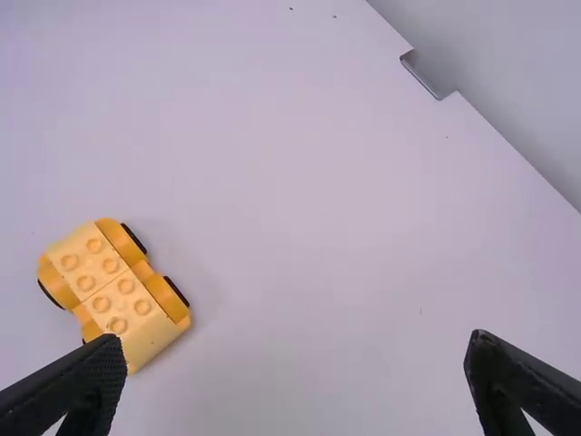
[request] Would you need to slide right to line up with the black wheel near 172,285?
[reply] No.
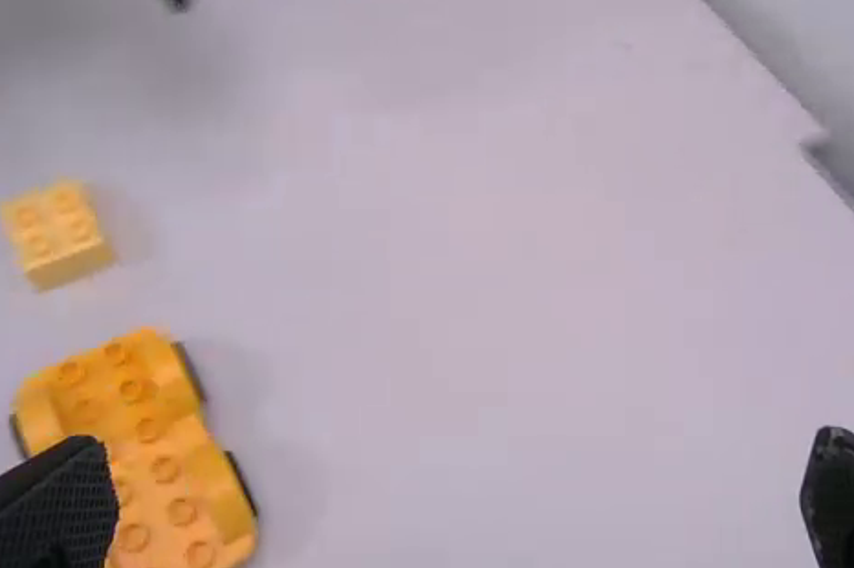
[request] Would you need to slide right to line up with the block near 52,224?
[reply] No.
